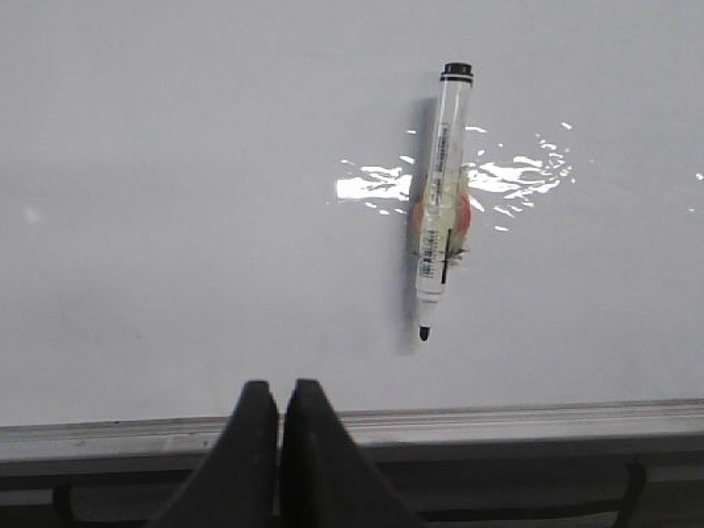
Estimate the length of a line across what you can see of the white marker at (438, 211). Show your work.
True span: about 13.7 cm
Opposite edges: (425, 339), (455, 62)
Span in the image = sqrt((455 - 425)^2 + (339 - 62)^2) = 279 px
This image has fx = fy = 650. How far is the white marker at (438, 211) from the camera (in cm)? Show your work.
Depth = focal length * true span / span in the image = 650 * 13.7 / 279 = 31.9 cm
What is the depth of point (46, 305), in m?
0.349
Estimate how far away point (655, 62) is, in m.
0.334
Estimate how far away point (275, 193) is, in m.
0.343
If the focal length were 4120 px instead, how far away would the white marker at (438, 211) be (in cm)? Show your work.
Depth = focal length * true span / span in the image = 4120 * 13.7 / 279 = 202.3 cm
